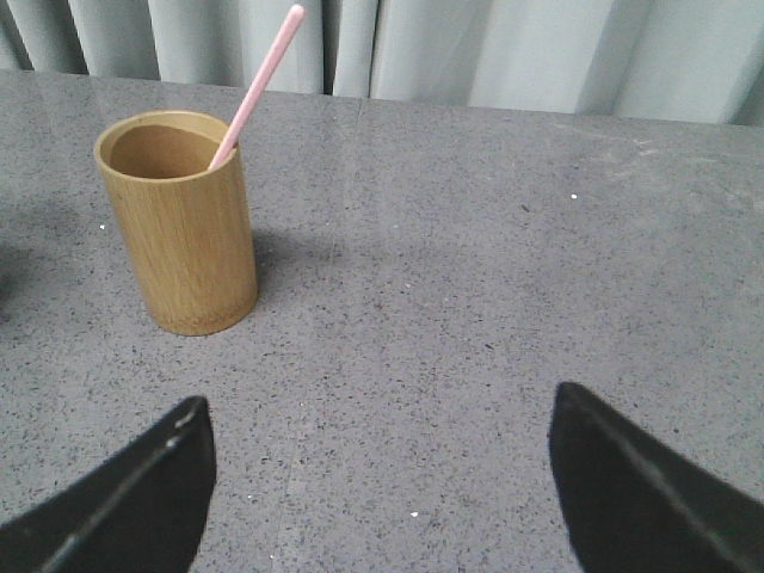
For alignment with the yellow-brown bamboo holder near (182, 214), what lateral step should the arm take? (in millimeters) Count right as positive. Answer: -115
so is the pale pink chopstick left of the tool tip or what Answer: yep
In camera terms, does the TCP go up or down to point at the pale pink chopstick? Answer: up
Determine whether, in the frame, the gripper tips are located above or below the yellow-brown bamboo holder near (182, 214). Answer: below
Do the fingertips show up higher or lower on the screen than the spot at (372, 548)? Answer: higher
